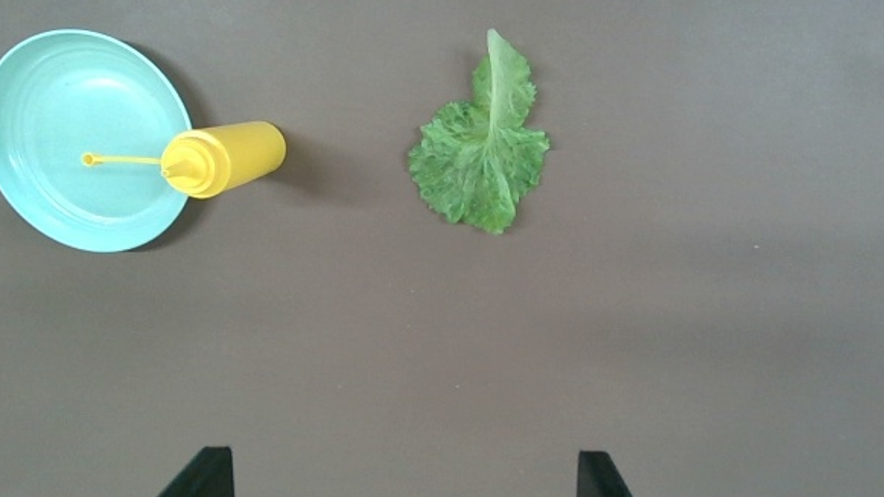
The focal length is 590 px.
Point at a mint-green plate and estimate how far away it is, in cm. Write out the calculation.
Location: (69, 93)
Endpoints: (85, 31), (85, 248)
Size in the image = 248 − 31 = 217 px
True size ≈ 19.7 cm
Distance = focal length × true size / size in the image = 590 × 19.7 / 217 = 53.6 cm
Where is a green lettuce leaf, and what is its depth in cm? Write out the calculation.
Location: (473, 164)
Endpoints: (440, 213), (532, 82)
Size in the image = √((532 − 440)² + (213 − 82)²) = 160 px
True size ≈ 14.2 cm
Distance = focal length × true size / size in the image = 590 × 14.2 / 160 = 52.4 cm
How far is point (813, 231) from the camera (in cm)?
54.1
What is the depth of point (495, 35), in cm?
47.6
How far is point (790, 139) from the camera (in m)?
0.520
